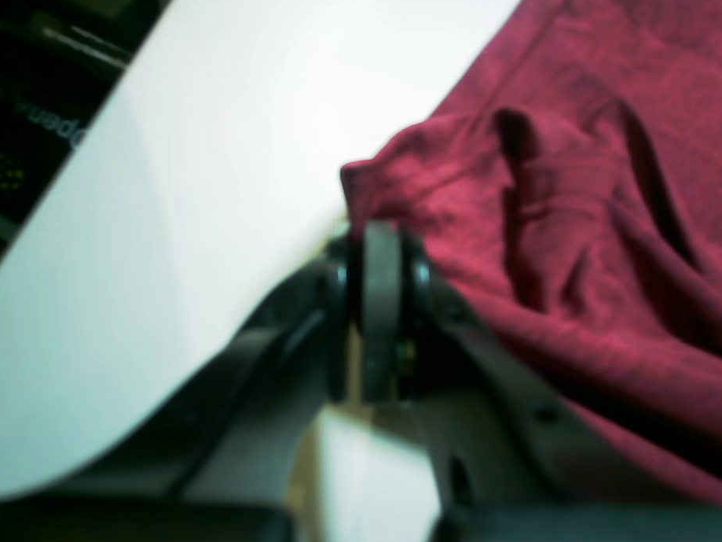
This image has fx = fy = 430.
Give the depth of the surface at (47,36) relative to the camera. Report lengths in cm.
72.9
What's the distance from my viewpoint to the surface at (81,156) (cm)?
19.6
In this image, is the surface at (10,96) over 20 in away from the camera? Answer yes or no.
yes
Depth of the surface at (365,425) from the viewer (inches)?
6.1
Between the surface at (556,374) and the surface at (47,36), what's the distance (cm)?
94.5
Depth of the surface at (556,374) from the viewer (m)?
0.140
